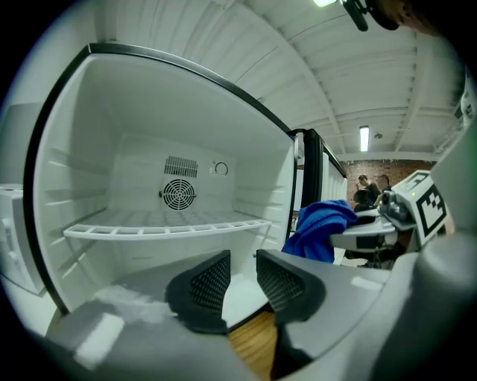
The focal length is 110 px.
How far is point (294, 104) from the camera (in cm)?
172.5
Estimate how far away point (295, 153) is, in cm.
23.6
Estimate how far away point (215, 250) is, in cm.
35.6
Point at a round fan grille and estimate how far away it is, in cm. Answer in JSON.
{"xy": [179, 195], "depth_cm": 27.3}
